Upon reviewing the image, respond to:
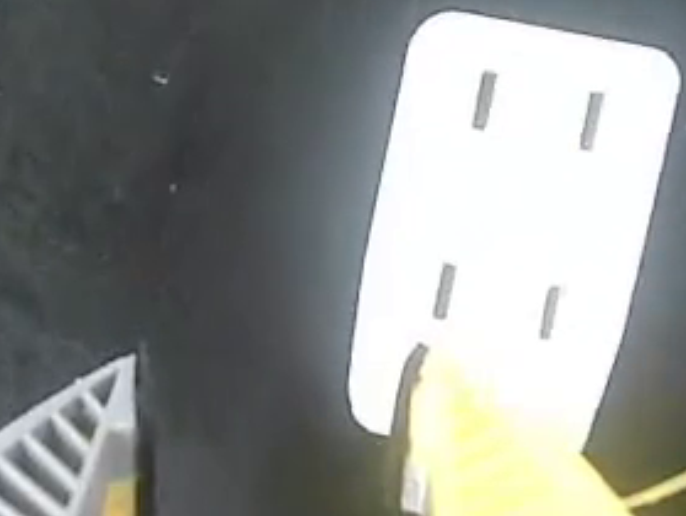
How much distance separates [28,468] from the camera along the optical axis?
106 millimetres

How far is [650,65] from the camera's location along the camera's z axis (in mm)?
144

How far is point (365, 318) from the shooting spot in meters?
0.144

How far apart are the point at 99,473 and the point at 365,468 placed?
1.93 inches

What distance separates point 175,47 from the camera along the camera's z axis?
0.142 m

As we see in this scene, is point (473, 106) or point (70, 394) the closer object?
point (70, 394)

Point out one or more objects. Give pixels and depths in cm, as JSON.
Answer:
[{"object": "empty outlet socket", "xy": [515, 239], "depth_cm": 14.4}]

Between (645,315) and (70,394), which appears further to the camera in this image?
(645,315)

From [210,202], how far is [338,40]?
0.027 meters

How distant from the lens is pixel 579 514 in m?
0.098

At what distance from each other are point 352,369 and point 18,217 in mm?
47

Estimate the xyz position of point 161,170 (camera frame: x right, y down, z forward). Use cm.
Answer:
(-2.3, -1.1, 14.3)

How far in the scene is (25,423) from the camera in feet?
0.356

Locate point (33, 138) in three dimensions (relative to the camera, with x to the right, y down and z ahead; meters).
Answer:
(-0.040, -0.015, 0.141)

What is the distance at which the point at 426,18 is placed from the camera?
14.5 cm

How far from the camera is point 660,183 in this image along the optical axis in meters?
0.147
